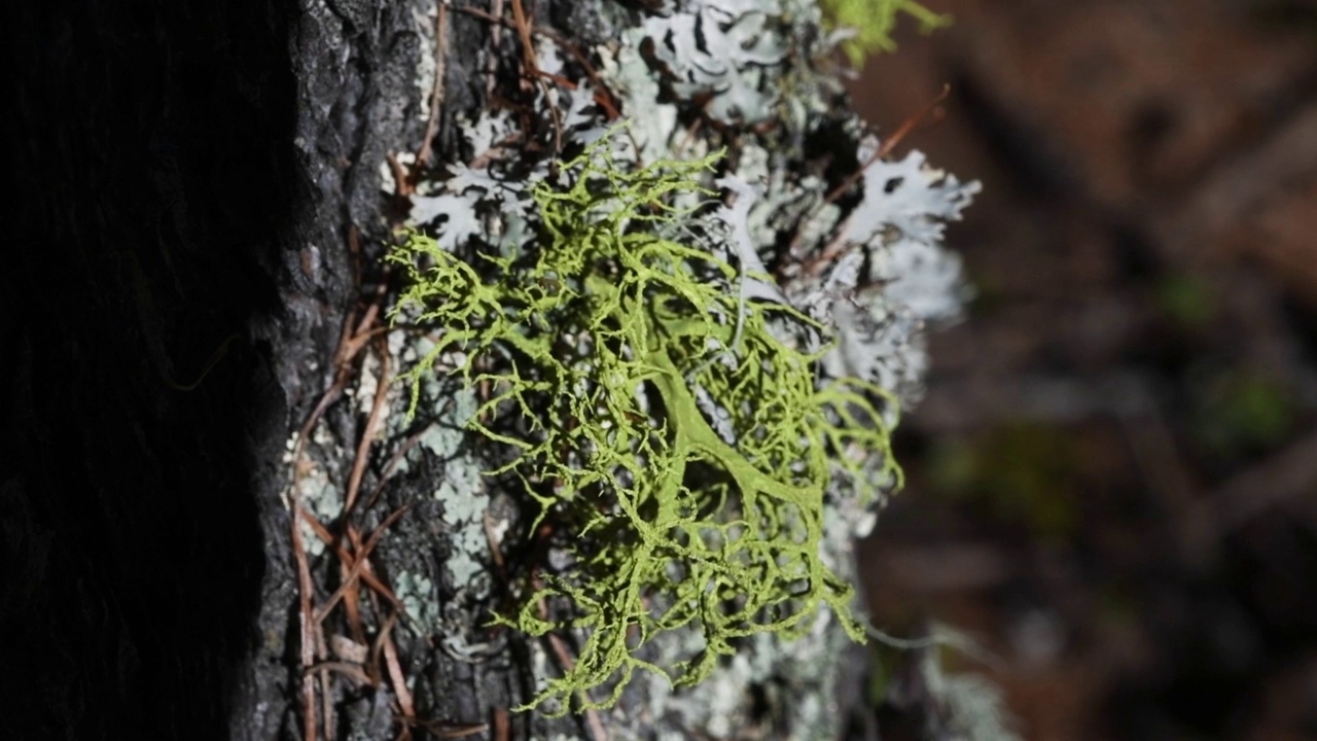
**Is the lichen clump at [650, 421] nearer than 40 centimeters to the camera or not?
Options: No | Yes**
Yes

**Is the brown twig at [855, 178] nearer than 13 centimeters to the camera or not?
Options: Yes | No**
No

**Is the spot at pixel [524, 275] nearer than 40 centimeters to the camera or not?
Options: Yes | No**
Yes

